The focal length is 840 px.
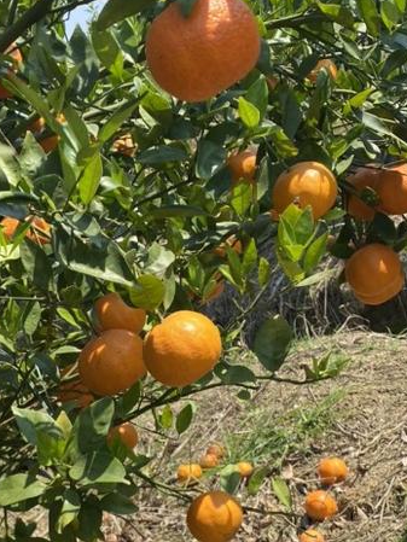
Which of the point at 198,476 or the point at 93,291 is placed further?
the point at 198,476

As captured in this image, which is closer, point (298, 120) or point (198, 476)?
point (298, 120)

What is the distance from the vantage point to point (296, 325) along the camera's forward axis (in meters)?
5.76

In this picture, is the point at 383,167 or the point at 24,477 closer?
the point at 24,477

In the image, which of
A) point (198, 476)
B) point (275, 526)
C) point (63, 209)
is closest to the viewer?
point (63, 209)

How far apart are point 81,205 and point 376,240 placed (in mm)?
759

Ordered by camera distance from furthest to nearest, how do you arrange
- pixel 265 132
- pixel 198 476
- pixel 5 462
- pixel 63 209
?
pixel 198 476 > pixel 5 462 > pixel 265 132 > pixel 63 209

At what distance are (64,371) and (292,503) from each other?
188 centimetres

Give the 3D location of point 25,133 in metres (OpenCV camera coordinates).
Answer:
(-0.33, -0.25, 1.59)

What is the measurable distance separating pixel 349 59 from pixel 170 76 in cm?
56

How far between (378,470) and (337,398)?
670mm

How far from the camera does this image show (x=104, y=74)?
182cm

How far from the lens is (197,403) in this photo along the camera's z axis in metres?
4.63

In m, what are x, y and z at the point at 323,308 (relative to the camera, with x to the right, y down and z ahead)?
(0.79, 0.26, 5.78)

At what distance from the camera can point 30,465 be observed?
1.80 metres

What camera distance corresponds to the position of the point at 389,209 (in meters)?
1.77

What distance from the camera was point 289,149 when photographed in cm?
163

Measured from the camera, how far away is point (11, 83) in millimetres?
1274

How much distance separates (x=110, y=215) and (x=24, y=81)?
31 centimetres

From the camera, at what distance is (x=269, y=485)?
11.8 ft

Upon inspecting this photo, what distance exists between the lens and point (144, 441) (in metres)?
4.30

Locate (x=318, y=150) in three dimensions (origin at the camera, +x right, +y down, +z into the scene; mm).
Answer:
(206, -217, 1630)

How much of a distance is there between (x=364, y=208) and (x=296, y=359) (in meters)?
3.02
